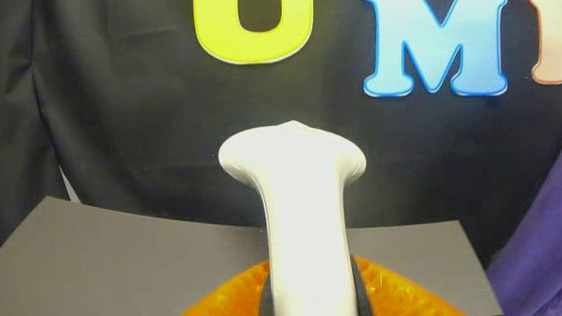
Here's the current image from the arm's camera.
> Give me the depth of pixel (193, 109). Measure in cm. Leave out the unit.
71.6
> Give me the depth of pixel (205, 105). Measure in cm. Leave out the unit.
71.5
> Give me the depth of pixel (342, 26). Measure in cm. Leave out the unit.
63.3
